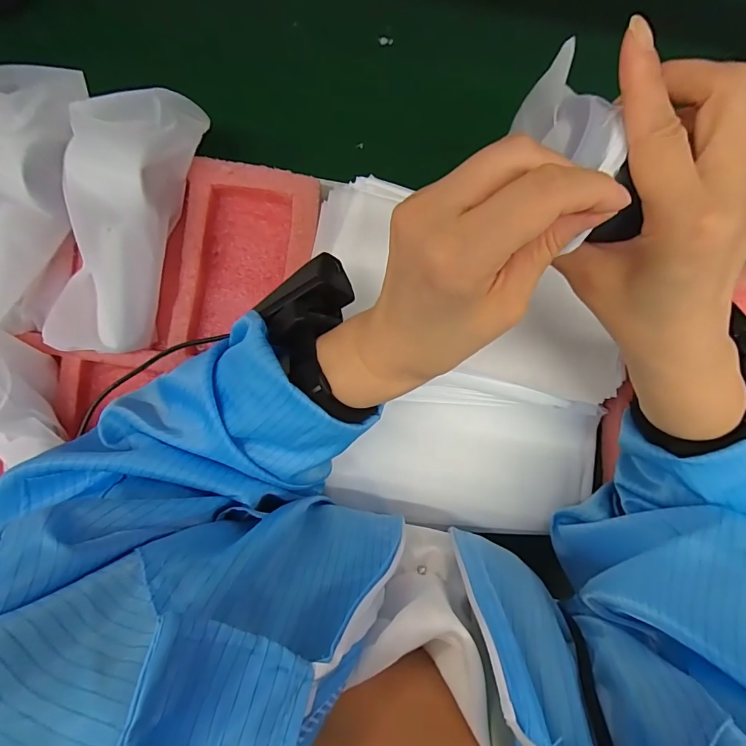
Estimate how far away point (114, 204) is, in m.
0.281
